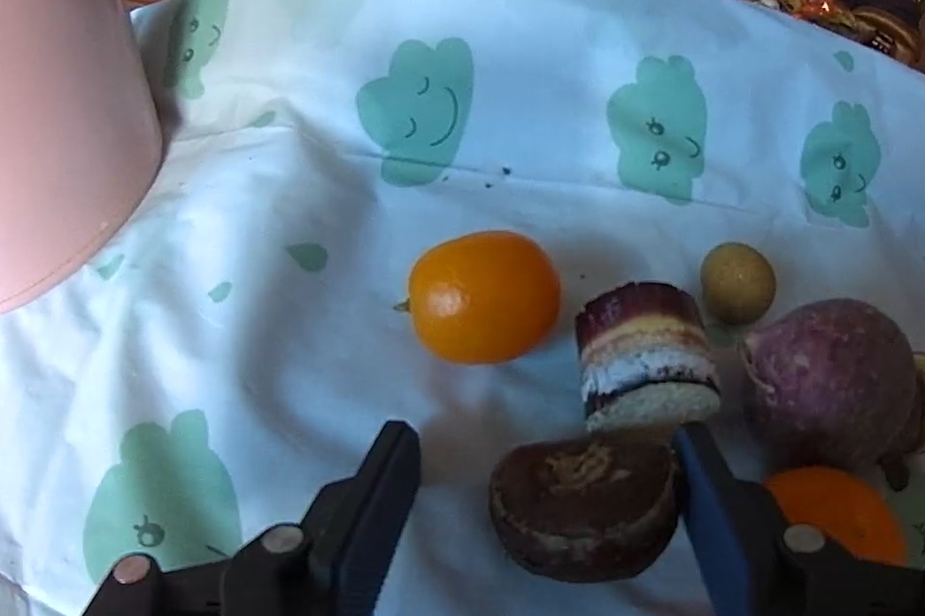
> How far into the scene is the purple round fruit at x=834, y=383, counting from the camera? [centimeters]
about 11.1 centimeters
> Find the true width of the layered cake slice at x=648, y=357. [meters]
about 0.032 meters
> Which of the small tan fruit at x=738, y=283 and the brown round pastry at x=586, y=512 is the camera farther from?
the small tan fruit
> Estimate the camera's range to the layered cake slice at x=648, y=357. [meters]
about 0.121 meters
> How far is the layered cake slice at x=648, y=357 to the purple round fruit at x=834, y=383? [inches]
about 1.8 inches
